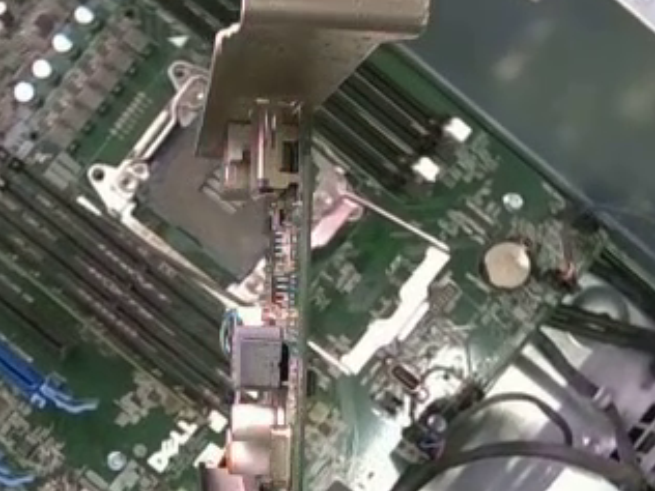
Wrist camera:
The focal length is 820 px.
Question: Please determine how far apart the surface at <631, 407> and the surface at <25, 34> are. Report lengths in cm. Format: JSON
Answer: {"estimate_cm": 31.7}

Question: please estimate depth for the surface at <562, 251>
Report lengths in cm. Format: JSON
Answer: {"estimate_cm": 37.1}

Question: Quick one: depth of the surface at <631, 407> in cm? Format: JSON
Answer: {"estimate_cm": 39.0}

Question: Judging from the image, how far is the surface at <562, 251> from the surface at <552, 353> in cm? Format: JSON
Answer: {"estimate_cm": 4.7}

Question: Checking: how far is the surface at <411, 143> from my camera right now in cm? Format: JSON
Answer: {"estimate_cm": 36.3}

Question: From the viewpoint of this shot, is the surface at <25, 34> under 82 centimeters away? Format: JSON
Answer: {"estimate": true}

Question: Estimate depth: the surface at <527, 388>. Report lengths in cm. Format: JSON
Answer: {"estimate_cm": 37.9}

